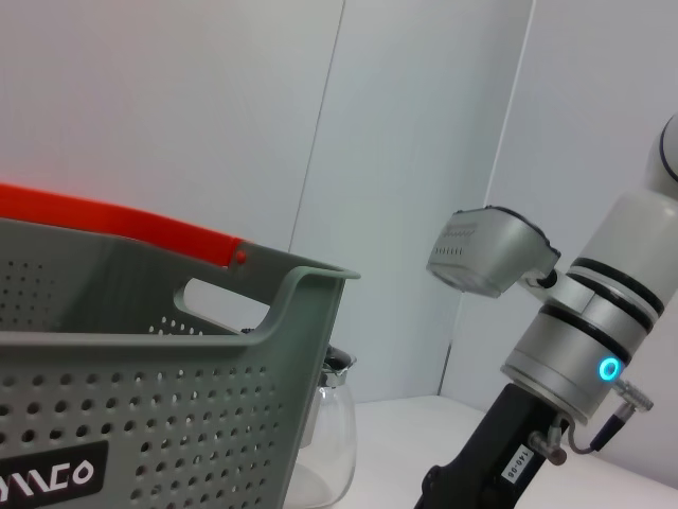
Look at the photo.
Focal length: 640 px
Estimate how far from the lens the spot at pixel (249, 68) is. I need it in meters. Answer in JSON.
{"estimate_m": 0.593}
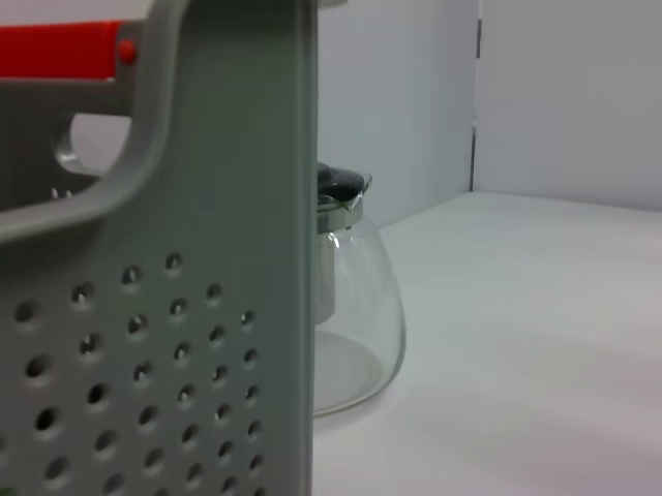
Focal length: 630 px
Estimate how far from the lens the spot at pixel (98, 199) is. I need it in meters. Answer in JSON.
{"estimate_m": 0.104}
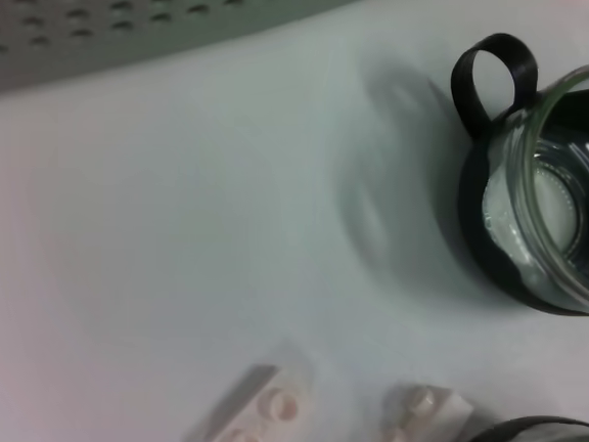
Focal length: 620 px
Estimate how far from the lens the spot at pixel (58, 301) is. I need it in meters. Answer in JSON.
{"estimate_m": 0.190}
